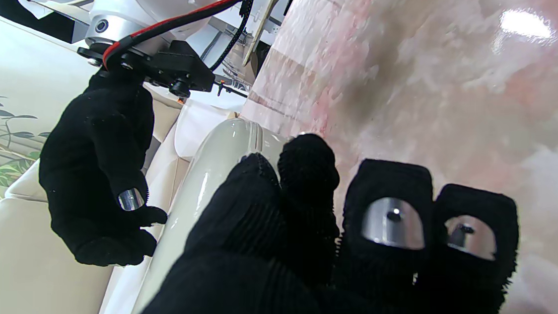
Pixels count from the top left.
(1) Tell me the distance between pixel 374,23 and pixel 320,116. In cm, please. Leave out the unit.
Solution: 10.8
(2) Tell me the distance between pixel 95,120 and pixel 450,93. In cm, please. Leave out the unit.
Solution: 22.5
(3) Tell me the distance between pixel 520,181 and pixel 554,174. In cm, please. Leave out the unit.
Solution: 1.2
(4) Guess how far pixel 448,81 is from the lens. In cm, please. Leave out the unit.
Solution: 15.9
